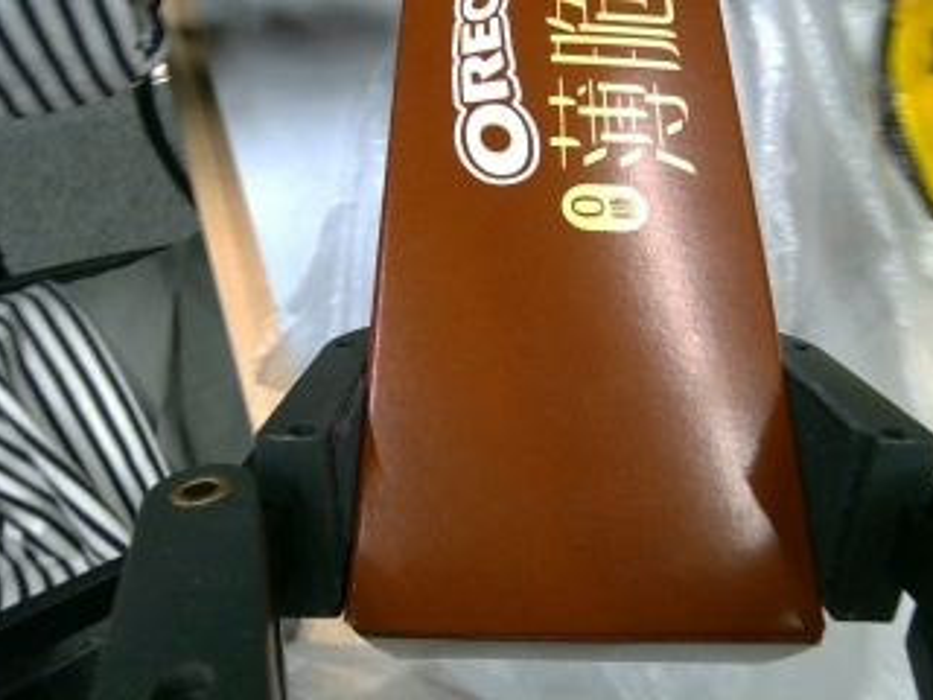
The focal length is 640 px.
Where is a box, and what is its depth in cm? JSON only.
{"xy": [570, 293], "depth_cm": 9.2}
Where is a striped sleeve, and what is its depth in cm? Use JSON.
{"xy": [7, 424], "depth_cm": 31.4}
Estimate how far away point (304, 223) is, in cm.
25.7
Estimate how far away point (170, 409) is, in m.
0.343
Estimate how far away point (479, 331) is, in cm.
9.0
